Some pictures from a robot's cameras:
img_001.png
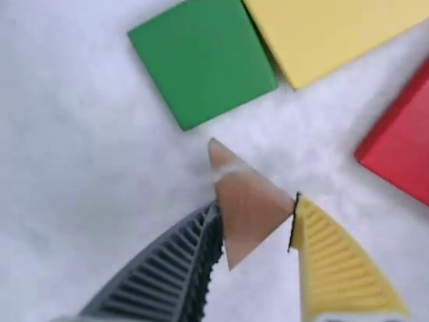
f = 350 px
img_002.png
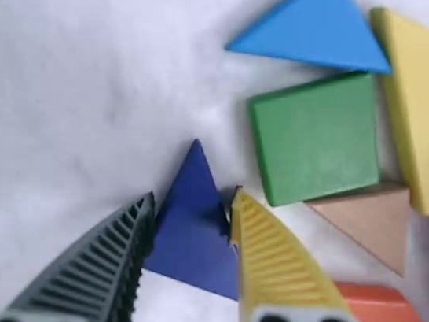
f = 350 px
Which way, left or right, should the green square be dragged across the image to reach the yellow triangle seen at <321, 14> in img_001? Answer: right
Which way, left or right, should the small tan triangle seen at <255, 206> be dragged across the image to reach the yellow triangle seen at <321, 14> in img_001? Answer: right
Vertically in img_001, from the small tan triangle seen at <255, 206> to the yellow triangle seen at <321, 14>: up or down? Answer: up
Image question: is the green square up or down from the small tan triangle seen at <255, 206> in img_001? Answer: up
